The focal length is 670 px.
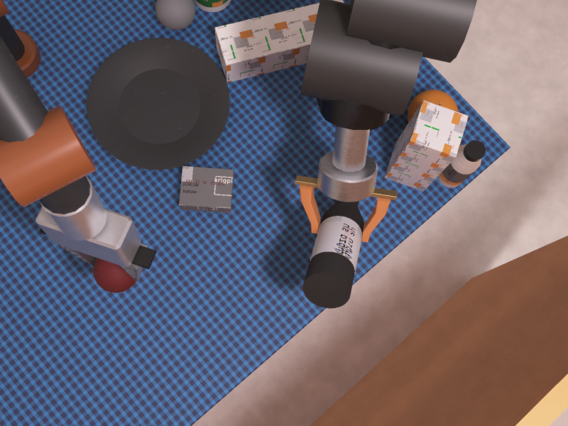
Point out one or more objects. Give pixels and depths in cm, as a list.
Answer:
- plate [157, 104]: 112.8 cm
- bottle [463, 164]: 103.1 cm
- box [266, 42]: 109.7 cm

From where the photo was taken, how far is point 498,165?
180.5cm

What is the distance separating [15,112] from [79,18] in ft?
2.283

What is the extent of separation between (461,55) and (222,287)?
115.1 cm

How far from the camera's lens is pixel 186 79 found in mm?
1142

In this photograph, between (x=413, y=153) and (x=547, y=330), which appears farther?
(x=413, y=153)

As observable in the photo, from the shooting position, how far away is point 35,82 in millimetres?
1129

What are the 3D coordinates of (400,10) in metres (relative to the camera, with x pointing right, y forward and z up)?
(0.116, 0.670, 0.202)

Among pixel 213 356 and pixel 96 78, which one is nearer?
pixel 213 356

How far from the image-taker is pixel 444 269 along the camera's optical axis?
172.7cm

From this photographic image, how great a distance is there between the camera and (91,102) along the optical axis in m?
1.108

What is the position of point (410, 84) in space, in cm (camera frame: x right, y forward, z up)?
(13.5, 71.9, 13.8)

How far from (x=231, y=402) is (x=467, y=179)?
2.716 ft

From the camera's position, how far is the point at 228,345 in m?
1.044

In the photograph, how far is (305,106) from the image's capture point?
1.147 m

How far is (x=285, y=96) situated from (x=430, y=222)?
0.750 meters

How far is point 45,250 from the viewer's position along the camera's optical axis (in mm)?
1063
